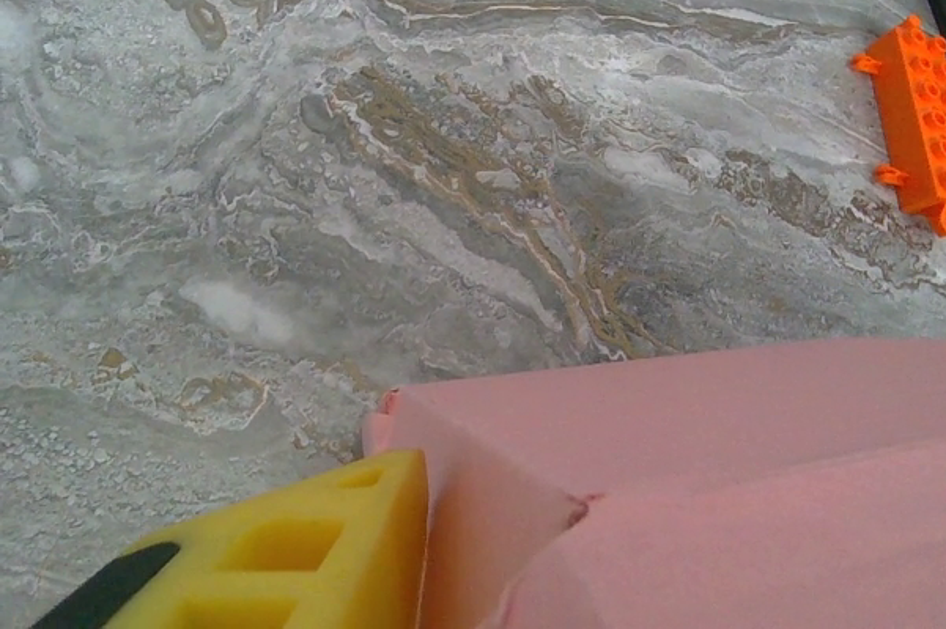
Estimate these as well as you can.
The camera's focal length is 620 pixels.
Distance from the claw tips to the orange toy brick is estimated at 0.279 m.
